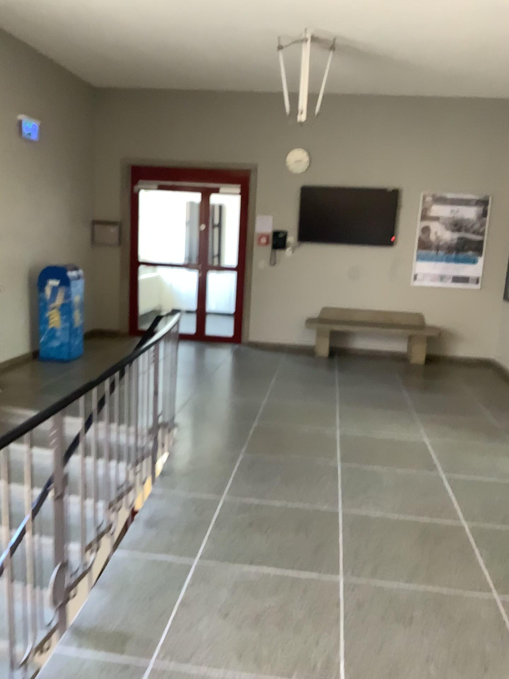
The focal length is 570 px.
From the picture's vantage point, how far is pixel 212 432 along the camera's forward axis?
14.5 ft

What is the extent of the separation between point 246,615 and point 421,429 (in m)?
2.75

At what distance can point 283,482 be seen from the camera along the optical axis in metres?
3.59

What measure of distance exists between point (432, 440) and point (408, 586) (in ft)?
6.55

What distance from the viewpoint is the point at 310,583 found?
2559mm

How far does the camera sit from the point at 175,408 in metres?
4.93

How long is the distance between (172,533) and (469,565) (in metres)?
1.48

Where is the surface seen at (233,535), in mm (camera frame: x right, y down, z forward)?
(-104, 1052, 2938)

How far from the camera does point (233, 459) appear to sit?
12.9ft

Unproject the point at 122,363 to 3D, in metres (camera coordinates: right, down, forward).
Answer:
(-0.71, 0.17, 3.09)

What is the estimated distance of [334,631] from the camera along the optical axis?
2.26m

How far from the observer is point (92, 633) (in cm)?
218

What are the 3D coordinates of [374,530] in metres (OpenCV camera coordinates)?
(0.65, 1.06, 3.05)

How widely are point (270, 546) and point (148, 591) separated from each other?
0.67 metres

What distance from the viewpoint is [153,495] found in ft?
11.1

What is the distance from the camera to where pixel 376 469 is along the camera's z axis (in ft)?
12.6
